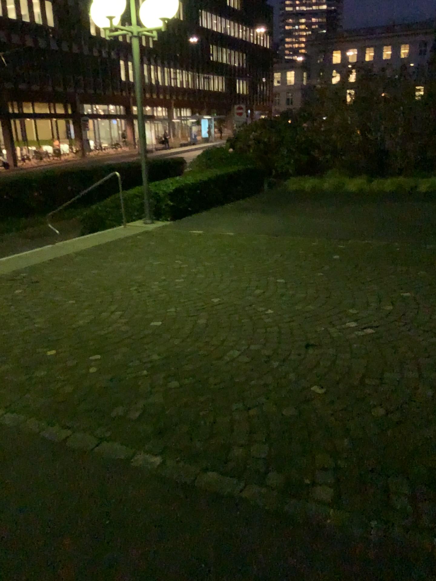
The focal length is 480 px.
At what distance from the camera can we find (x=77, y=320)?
4.31 m

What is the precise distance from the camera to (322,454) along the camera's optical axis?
2.38m

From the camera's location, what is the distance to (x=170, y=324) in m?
4.11

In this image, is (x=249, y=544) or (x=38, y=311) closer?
(x=249, y=544)

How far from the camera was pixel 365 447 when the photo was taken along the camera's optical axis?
95.1 inches

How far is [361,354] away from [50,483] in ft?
7.15

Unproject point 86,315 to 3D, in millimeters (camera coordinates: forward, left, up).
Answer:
(4414, 1193, -286)

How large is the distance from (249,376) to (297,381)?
0.31m

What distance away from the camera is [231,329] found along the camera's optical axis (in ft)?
13.0

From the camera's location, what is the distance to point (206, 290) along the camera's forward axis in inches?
195

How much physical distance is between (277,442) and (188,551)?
795 mm

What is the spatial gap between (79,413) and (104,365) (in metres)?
0.61

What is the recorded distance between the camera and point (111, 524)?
199 centimetres

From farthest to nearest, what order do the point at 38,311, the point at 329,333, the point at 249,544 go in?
the point at 38,311, the point at 329,333, the point at 249,544

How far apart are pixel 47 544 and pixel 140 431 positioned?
2.61 feet

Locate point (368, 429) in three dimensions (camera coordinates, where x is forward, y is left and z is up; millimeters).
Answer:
(2551, -795, -764)

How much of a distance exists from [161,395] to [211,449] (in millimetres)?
646

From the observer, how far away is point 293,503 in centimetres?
207

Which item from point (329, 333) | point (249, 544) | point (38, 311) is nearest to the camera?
point (249, 544)

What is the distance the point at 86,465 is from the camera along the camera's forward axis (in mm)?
2367

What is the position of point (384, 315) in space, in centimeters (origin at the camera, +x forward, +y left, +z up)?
(409, -141, -27)
